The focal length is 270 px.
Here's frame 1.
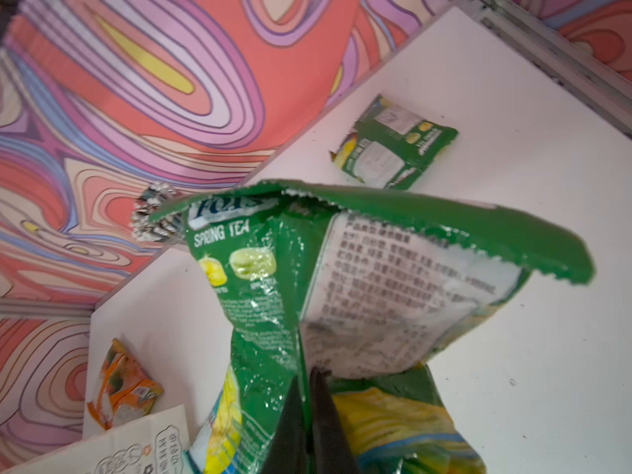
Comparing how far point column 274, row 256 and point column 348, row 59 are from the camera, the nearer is point column 274, row 256.
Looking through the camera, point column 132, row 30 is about 34.6 centimetres away.
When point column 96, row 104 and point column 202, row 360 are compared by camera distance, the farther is point column 202, row 360.
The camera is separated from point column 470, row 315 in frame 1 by 8.1 centimetres.
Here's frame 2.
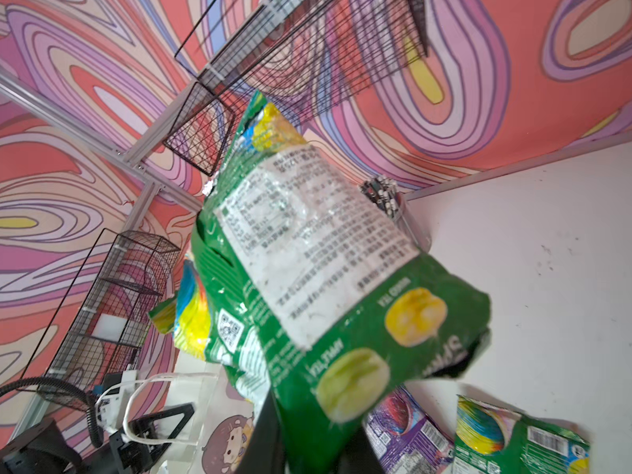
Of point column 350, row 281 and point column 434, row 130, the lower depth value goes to point column 350, row 281.
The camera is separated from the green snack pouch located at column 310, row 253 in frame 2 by 7.6 centimetres.
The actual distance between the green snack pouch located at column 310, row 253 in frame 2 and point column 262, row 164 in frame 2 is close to 3.6 centimetres.
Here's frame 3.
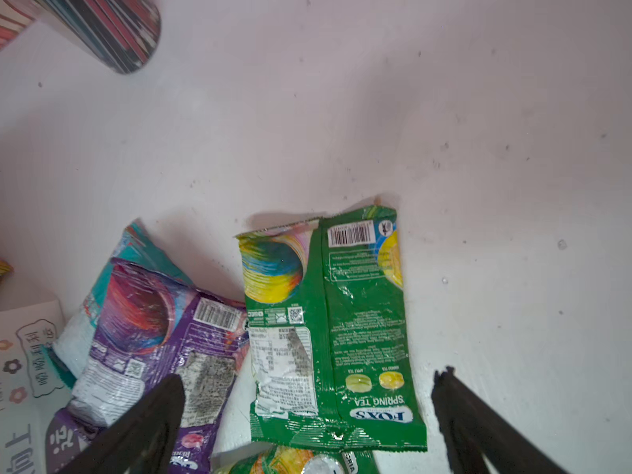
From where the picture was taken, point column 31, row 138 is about 33.1 centimetres away.
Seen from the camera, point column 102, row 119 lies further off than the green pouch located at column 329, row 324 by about 9.6 centimetres.
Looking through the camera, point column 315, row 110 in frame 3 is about 23.8 centimetres away.
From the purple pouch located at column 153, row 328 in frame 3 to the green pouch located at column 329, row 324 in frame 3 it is 13.8 centimetres.
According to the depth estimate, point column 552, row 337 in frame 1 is 27.2 centimetres from the camera.
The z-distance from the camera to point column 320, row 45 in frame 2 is 43.5 centimetres.
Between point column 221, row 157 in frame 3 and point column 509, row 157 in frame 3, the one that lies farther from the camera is point column 221, row 157 in frame 3.
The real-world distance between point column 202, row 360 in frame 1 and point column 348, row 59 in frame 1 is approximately 57.9 centimetres.
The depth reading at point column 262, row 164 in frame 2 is 9.1 centimetres.
